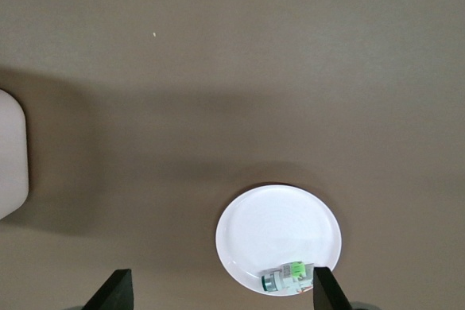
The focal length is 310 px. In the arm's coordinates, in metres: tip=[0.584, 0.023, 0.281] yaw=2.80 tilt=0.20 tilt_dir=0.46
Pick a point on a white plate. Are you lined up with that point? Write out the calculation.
White plate: pixel (274, 226)
Where the gripper would land: (261, 152)
Gap right in the image: about 0.021 m
Gap up in the image: about -0.113 m
Image right, in the arm's axes = (cos(yaw), sin(yaw)) = (cos(2.80), sin(2.80)) = (-0.942, 0.335)
Image up, in the arm's axes = (-sin(yaw), cos(yaw)) = (-0.335, -0.942)
Move = gap right * image right + gap up * image up = 0.021 * (-0.942, 0.335) + (-0.113) * (-0.335, -0.942) = (0.018, 0.113) m
Target = tip + move = (0.584, 0.023) + (0.018, 0.113) = (0.602, 0.136) m
Distance to move = sqrt(0.018^2 + 0.113^2) = 0.114 m
Lined up (within 0.02 m)? 0.114 >= 0.02, so no
